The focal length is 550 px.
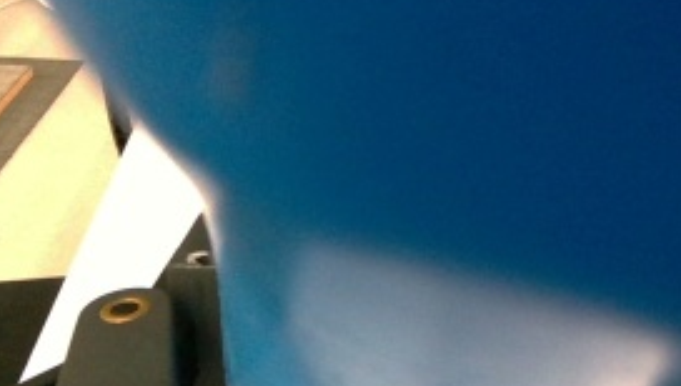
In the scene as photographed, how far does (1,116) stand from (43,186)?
34.4 centimetres

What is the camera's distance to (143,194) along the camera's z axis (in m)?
0.260

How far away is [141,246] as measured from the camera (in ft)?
0.779

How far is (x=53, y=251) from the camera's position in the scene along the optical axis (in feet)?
3.595

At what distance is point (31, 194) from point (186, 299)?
1311mm

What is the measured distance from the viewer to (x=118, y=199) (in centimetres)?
25.8

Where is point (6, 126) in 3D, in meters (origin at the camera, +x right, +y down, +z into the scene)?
(-0.858, -0.171, 1.393)

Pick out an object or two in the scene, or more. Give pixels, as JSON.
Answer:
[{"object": "blue wall", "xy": [517, 109]}]

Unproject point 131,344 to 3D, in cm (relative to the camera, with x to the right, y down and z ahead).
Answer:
(-2.6, 1.9, 6.8)

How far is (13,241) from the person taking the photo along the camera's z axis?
1111 mm

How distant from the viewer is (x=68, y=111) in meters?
1.449

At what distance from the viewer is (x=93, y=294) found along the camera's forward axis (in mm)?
219

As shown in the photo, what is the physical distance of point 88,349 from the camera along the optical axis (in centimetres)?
6.7
